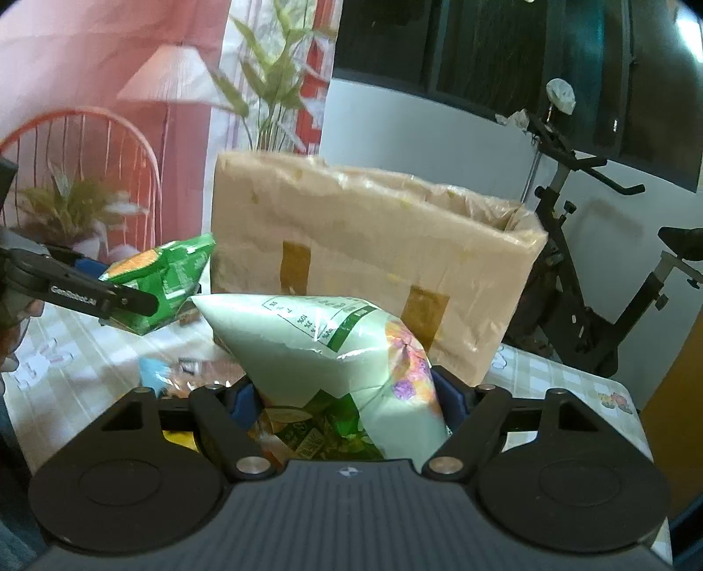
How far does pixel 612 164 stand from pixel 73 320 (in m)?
1.779

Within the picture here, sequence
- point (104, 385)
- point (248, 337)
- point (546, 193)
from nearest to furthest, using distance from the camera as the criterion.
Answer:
point (248, 337)
point (104, 385)
point (546, 193)

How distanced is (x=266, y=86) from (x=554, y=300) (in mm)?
1253

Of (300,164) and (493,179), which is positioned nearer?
(300,164)

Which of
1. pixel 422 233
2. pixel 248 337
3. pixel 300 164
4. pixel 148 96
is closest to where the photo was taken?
pixel 248 337

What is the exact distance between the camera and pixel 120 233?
0.528 m

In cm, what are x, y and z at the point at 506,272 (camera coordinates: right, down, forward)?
(10.5, -1.1, 19.9)

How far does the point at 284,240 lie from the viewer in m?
0.269

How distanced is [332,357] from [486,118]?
5.535ft

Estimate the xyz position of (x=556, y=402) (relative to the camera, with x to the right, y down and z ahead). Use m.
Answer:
(0.058, 0.031, 0.074)

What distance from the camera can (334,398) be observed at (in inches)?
3.98

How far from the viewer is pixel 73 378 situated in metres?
0.264

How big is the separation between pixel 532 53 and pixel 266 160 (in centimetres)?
194.9

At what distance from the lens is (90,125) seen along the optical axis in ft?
1.259

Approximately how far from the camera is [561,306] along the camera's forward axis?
3.529ft

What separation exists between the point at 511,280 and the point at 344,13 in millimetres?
1494

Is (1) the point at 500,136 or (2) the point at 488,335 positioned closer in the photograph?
(2) the point at 488,335

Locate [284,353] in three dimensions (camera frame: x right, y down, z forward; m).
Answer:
(-0.020, 0.020, 0.099)

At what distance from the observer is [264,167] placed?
25.5cm

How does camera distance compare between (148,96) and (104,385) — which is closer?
(104,385)

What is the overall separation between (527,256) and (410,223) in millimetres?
82

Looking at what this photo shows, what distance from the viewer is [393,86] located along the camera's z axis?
1187mm

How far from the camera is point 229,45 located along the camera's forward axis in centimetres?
53.1
